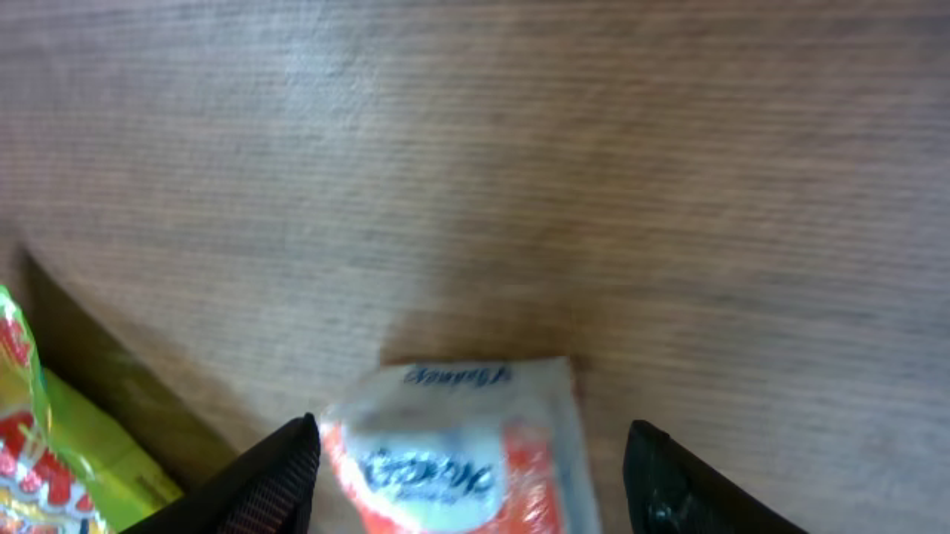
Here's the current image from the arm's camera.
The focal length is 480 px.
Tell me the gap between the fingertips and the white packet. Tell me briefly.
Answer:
approx 0.3 centimetres
